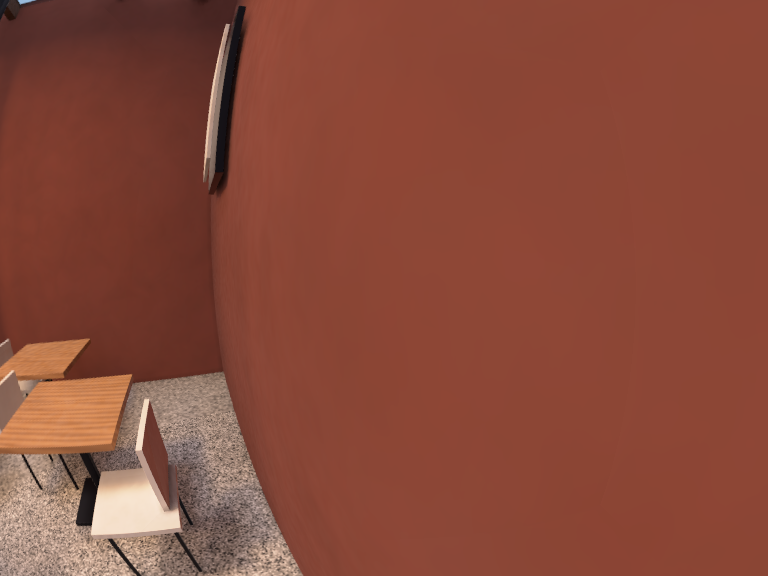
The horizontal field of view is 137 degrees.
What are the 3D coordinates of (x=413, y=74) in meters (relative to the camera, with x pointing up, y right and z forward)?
(0.143, 0.020, 0.181)

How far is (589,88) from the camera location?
9.3 centimetres

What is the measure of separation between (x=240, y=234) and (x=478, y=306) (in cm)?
87.4

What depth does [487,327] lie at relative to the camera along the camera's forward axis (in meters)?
0.156

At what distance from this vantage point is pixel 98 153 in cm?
206.6

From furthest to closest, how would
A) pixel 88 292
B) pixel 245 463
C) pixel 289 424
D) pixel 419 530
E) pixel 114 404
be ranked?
pixel 88 292 > pixel 245 463 > pixel 114 404 > pixel 289 424 > pixel 419 530

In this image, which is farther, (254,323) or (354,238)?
(254,323)

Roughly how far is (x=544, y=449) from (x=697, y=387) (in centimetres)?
7.8

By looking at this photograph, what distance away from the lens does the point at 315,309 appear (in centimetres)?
36.2

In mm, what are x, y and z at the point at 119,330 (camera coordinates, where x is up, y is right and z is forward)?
(-437, -2717, 2486)

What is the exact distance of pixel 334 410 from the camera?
0.346 m

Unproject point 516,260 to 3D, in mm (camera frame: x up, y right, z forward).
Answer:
(13, 61, 138)

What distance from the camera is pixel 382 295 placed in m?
0.237

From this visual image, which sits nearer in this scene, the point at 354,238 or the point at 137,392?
the point at 354,238

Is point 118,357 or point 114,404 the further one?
point 118,357

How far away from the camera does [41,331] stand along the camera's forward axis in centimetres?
193.2

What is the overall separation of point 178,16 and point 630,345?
4320 millimetres

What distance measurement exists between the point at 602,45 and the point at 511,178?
7.7 centimetres

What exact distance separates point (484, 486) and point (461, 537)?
6.2cm

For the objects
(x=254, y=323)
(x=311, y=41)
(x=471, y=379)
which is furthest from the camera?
(x=254, y=323)

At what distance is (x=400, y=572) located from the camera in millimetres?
256

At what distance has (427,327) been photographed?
19.6cm

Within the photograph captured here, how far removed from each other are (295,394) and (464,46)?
50.1 centimetres
